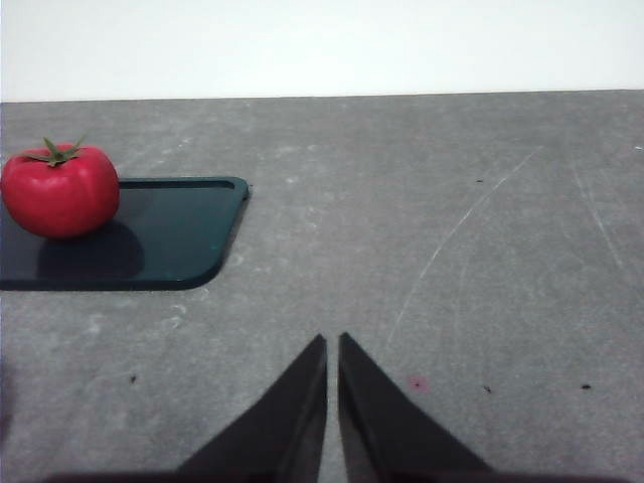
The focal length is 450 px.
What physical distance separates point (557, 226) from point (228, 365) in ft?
0.922

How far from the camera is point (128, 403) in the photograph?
243mm

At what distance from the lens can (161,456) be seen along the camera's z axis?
0.218m

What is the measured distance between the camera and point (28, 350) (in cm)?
27.7

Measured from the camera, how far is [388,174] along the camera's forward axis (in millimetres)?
463

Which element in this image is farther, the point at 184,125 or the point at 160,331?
the point at 184,125

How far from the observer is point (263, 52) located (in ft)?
2.141

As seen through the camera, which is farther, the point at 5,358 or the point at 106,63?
the point at 106,63

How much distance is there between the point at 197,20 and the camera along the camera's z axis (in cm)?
63.1

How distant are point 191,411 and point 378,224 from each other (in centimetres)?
21.1

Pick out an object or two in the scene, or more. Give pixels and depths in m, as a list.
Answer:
- black tray (170, 247): 0.356 m

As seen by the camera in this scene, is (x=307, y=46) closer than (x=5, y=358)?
No

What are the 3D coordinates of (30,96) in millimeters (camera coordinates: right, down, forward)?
(-454, -219, 690)

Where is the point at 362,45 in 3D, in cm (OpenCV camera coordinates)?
(4.6, -27.6, 64.6)

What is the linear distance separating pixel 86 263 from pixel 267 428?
31.5 cm

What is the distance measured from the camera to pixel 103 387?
252 mm

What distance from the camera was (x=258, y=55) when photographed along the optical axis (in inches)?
25.79

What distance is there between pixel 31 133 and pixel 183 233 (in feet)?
1.180
